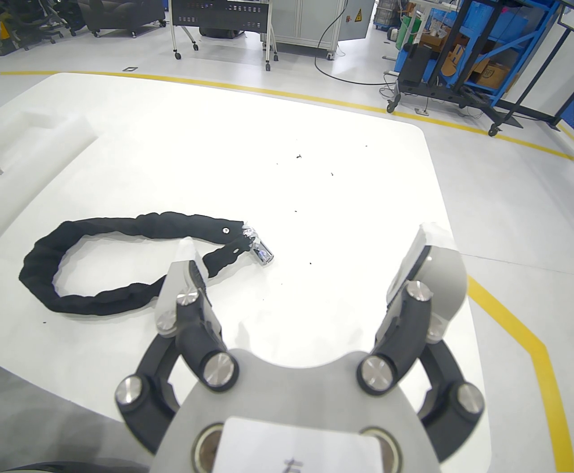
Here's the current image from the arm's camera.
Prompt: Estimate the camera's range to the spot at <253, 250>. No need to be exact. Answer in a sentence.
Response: The spot at <253, 250> has a depth from the camera of 263 mm.

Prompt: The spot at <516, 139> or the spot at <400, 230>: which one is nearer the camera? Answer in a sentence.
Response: When the spot at <516, 139> and the spot at <400, 230> are compared by distance to the camera, the closer is the spot at <400, 230>.

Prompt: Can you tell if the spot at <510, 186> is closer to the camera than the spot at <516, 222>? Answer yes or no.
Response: No.

